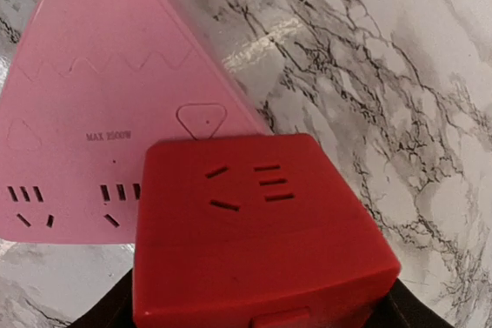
Suppose the image were accidentally flipped horizontally. Would the pink triangular power strip at x=106, y=88 then show up to the left or right of the red cube adapter at x=253, y=237? Answer in JSON.
=> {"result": "right"}
Shifting my gaze from the red cube adapter at x=253, y=237 to the pink triangular power strip at x=106, y=88 in this shot, do my eyes move right or left? Answer in JSON.
=> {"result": "left"}
